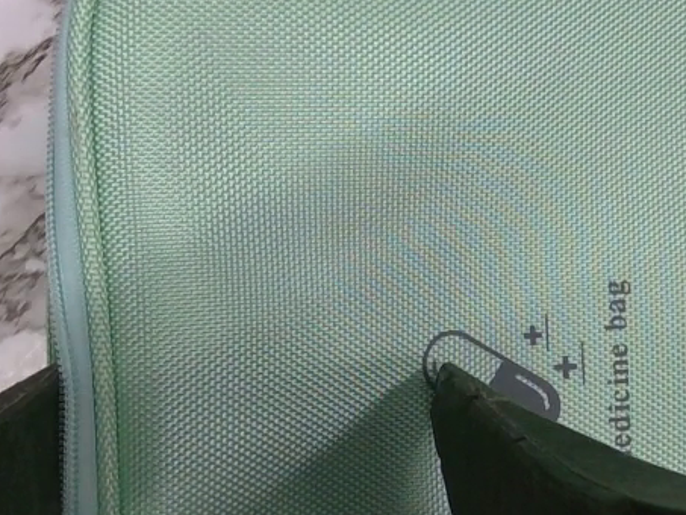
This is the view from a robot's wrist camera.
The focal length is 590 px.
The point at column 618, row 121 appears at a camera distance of 17.2 cm.
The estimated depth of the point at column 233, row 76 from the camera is 14.4 cm.
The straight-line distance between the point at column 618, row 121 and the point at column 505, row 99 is 3.4 cm.
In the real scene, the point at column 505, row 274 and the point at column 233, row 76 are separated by 8.4 cm, point to point.
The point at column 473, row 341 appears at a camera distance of 15.1 cm.
